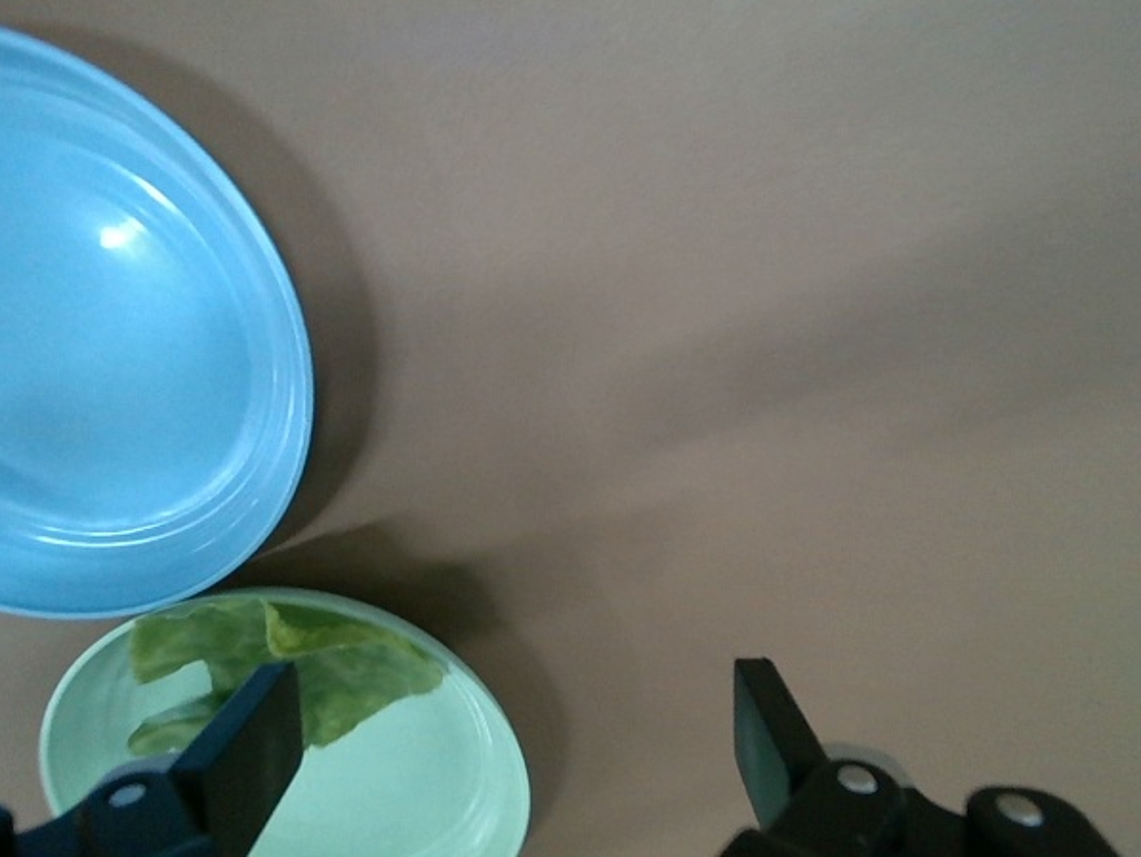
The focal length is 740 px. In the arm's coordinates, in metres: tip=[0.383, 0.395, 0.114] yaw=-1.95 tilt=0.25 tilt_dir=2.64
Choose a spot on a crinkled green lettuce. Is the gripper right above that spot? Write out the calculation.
Crinkled green lettuce: at (357, 667)
Going straight down, the gripper lands at: (543, 454)
Offset right in the image ≈ -0.073 m
Offset up in the image ≈ -0.081 m
Image right, in the arm's axes = (cos(yaw), sin(yaw)) = (cos(-1.95), sin(-1.95)) = (-0.370, -0.929)
Image up, in the arm's axes = (-sin(yaw), cos(yaw)) = (0.929, -0.370)
Move = offset right × image right + offset up × image up = -0.073 × (-0.370, -0.929) + (-0.081) × (0.929, -0.370) = (-0.048, 0.098) m
New position = tip + move = (0.383, 0.395) + (-0.048, 0.098) = (0.335, 0.493) m
Length of the move = √((-0.048)² + 0.098²) = 0.109 m
Lined up (within 0.02 m)? 0.109 ≥ 0.02, so no
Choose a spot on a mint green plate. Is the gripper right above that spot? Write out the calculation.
Mint green plate: at (430, 779)
Going straight down, the gripper lands at: (543, 454)
Offset right in the image ≈ -0.054 m
Offset up in the image ≈ -0.154 m
Image right, in the arm's axes = (cos(yaw), sin(yaw)) = (cos(-1.95), sin(-1.95)) = (-0.370, -0.929)
Image up, in the arm's axes = (-sin(yaw), cos(yaw)) = (0.929, -0.370)
Move = offset right × image right + offset up × image up = -0.054 × (-0.370, -0.929) + (-0.154) × (0.929, -0.370) = (-0.123, 0.107) m
New position = tip + move = (0.383, 0.395) + (-0.123, 0.107) = (0.260, 0.502) m
Length of the move = √((-0.123)² + 0.107²) = 0.163 m
Lined up (within 0.02 m)? 0.163 ≥ 0.02, so no
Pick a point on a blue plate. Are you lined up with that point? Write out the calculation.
Blue plate: at (132, 369)
Going straight down, the gripper lands at: (543, 454)
Offset right in the image ≈ -0.145 m
Offset up in the image ≈ 0.035 m
Image right, in the arm's axes = (cos(yaw), sin(yaw)) = (cos(-1.95), sin(-1.95)) = (-0.370, -0.929)
Image up, in the arm's axes = (-sin(yaw), cos(yaw)) = (0.929, -0.370)
Move = offset right × image right + offset up × image up = -0.145 × (-0.370, -0.929) + 0.035 × (0.929, -0.370) = (0.086, 0.122) m
New position = tip + move = (0.383, 0.395) + (0.086, 0.122) = (0.469, 0.517) m
Length of the move = √(0.086² + 0.122²) = 0.149 m
Lined up (within 0.02 m)? 0.149 ≥ 0.02, so no
